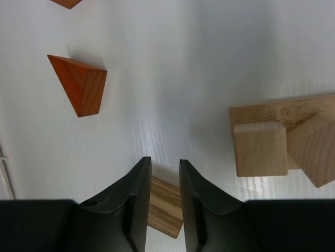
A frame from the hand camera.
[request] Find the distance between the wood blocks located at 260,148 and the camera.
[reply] roughly 13 centimeters
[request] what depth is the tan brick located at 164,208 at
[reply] roughly 18 centimeters
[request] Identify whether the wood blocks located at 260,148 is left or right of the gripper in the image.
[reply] right
